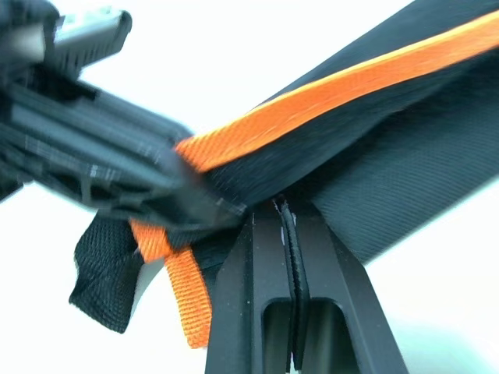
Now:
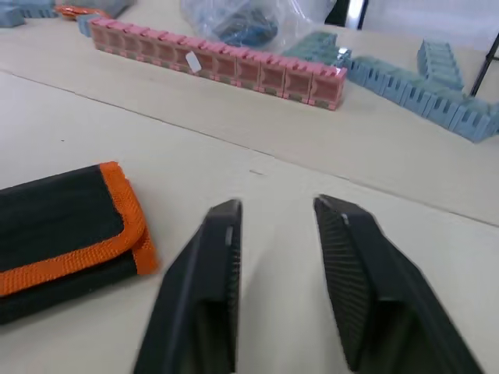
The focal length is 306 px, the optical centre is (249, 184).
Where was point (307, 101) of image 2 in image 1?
out of view
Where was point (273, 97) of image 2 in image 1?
out of view
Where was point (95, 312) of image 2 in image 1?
out of view
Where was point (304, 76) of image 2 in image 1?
out of view
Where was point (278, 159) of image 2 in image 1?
out of view
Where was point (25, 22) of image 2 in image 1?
out of view
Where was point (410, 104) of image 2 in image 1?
out of view
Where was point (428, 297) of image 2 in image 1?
on the gripper
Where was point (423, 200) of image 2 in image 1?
out of view
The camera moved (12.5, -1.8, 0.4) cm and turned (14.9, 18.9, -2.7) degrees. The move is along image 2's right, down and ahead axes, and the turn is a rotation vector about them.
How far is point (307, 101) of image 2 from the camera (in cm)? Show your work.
Same point in image 1: out of view, so can't triangulate
Estimated depth ≈ 25.4 cm
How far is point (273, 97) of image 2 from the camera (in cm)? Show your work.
Same point in image 1: out of view, so can't triangulate
Estimated depth ≈ 26.3 cm
